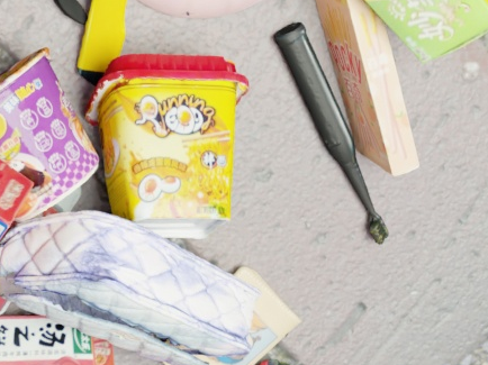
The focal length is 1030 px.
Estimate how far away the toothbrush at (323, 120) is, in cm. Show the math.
Edge pixels: (285, 26), (385, 239)
Real size across the line of sight ~ 20.0 cm
Size in the image = sqrt((385 - 285)**2 + (239 - 26)**2) = 235 px
Distance from the camera = focal length * real size / size in the image = 1030 * 20.0 / 235 = 87.7 cm
